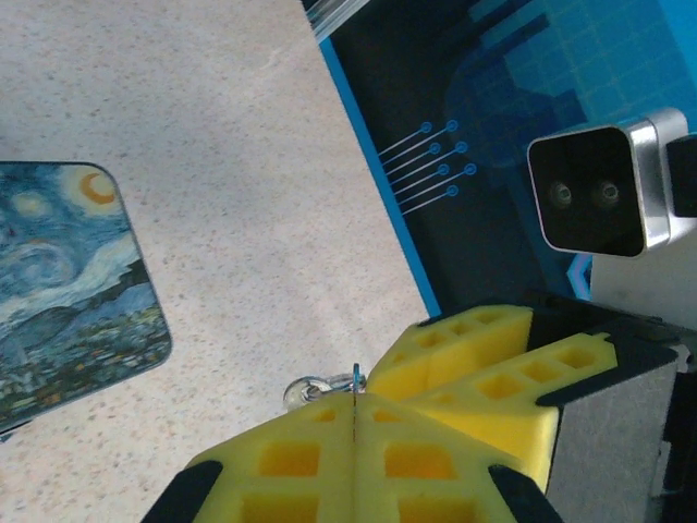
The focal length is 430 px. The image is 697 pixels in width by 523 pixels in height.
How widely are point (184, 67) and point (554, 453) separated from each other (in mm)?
479

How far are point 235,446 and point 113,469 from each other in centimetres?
27.0

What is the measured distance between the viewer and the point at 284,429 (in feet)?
0.239

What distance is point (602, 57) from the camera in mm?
537

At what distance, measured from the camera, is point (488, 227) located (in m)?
0.654

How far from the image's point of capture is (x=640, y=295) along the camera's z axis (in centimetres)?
14.4

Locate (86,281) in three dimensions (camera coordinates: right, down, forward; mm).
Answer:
(-142, 11, 228)

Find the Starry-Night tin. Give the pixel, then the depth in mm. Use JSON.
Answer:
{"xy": [65, 295], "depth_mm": 218}

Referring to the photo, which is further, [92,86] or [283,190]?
[283,190]

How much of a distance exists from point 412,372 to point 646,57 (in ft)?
1.935

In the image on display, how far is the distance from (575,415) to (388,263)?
0.533 metres

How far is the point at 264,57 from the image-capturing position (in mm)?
556

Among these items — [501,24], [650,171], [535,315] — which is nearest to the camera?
[650,171]

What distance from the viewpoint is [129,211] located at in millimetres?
342

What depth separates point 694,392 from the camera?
110 millimetres

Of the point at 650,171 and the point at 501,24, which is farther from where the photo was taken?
the point at 501,24

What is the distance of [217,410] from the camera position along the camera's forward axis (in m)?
0.344

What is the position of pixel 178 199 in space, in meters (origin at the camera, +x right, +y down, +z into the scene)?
(-0.154, -0.055, 0.381)
